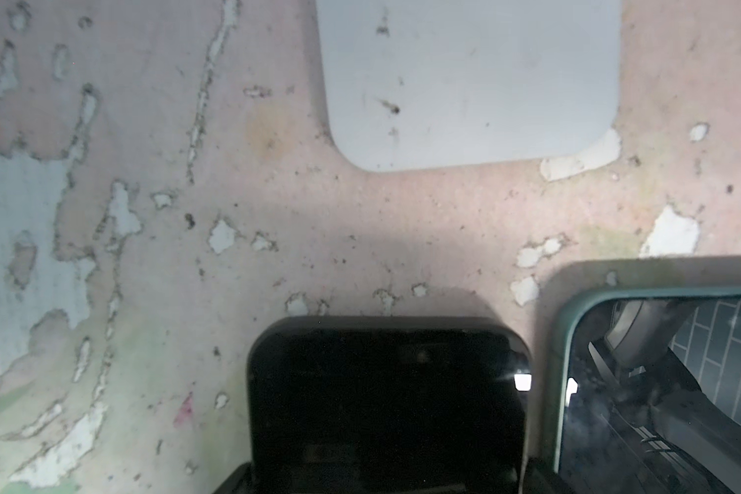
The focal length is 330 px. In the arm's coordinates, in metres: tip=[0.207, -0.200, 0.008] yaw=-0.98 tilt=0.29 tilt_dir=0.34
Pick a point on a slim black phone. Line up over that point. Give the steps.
Slim black phone: pixel (389, 409)
Where the gripper would land: (385, 475)
Error right in the picture ~ 0.001 m
Error up in the picture ~ 0.022 m
Picture right, in the arm's axes = (cos(yaw), sin(yaw)) = (cos(-0.98), sin(-0.98)) = (0.557, -0.830)
Picture up, in the arm's axes = (-sin(yaw), cos(yaw)) = (0.830, 0.557)
Move = error right * picture right + error up * picture up = 0.001 * (0.557, -0.830) + 0.022 * (0.830, 0.557) = (0.019, 0.011) m
Target = tip + move = (0.207, -0.200) + (0.019, 0.011) = (0.226, -0.189) m
Distance to move = sqrt(0.019**2 + 0.011**2) = 0.022 m
Lined up already (within 0.02 m)? 0.022 >= 0.02, so no
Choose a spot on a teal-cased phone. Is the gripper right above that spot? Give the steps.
Teal-cased phone: pixel (697, 409)
Where the gripper would land: (385, 475)
Error right in the picture ~ 0.087 m
Error up in the picture ~ 0.018 m
Picture right, in the arm's axes = (cos(yaw), sin(yaw)) = (cos(-0.98), sin(-0.98)) = (0.557, -0.830)
Picture up, in the arm's axes = (-sin(yaw), cos(yaw)) = (0.830, 0.557)
Move = error right * picture right + error up * picture up = 0.087 * (0.557, -0.830) + 0.018 * (0.830, 0.557) = (0.063, -0.062) m
Target = tip + move = (0.207, -0.200) + (0.063, -0.062) = (0.270, -0.262) m
Distance to move = sqrt(0.063**2 + (-0.062)**2) = 0.088 m
Lined up (within 0.02 m)? 0.088 >= 0.02, so no
